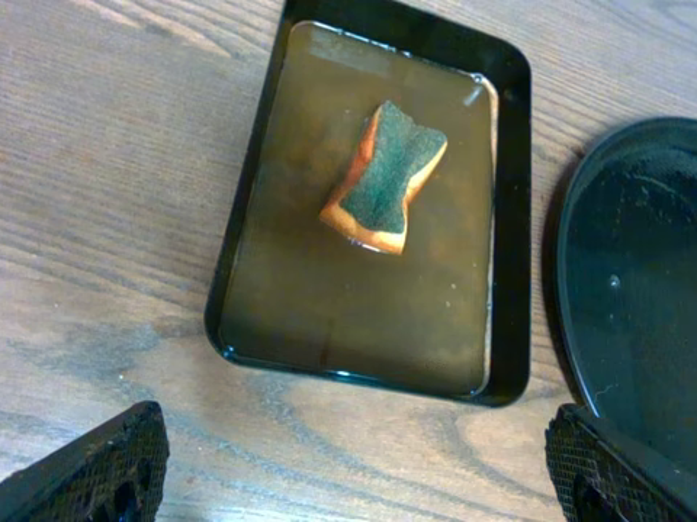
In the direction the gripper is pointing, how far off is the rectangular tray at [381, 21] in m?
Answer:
approx. 0.315 m
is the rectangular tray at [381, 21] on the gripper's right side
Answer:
yes
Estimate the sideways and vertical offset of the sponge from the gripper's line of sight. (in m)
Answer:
right 0.028 m and up 0.003 m
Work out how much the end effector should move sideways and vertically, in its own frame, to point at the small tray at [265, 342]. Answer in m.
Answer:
left 0.053 m and down 0.089 m
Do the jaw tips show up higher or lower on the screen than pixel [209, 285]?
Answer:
lower
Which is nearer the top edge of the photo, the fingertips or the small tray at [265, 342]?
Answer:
the small tray at [265, 342]
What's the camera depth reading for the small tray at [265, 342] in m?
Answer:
approx. 0.272 m
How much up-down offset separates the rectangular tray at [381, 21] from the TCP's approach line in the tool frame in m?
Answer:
up 0.080 m
